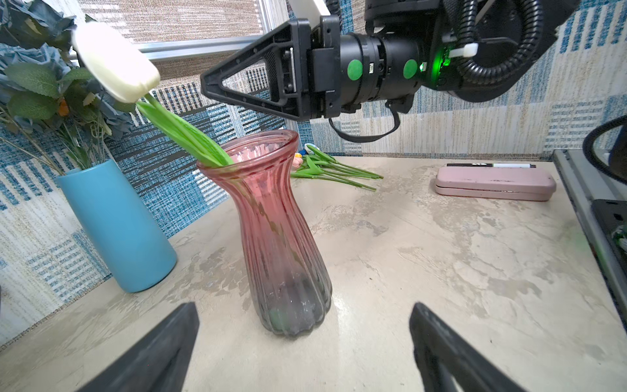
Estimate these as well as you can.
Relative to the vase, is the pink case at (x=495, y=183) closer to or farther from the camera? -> Farther.
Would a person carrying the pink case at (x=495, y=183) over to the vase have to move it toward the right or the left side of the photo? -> Left.
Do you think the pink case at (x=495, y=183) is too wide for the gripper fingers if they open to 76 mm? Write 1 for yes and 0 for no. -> 0
